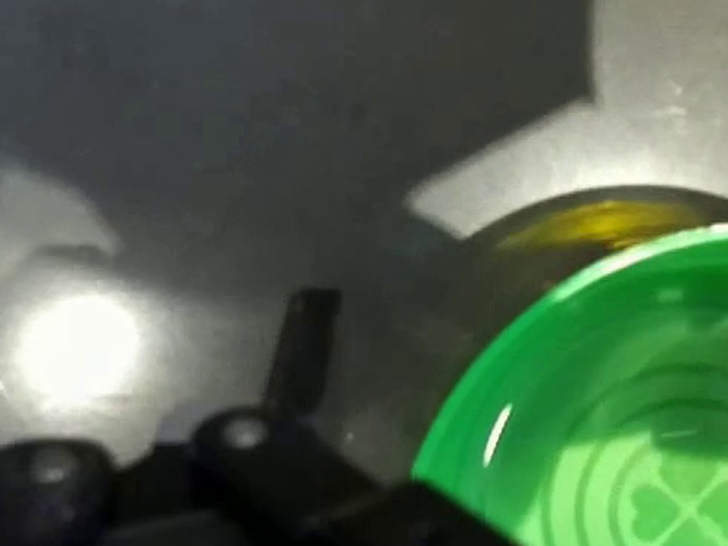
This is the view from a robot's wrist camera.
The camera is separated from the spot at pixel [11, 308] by 22.5 cm.
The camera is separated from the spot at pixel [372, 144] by 21.9 cm.
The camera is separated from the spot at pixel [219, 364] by 22.5 cm.
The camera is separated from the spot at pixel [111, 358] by 22.6 cm.
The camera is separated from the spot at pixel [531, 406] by 21.4 cm.
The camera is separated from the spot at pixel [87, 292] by 22.4 cm.
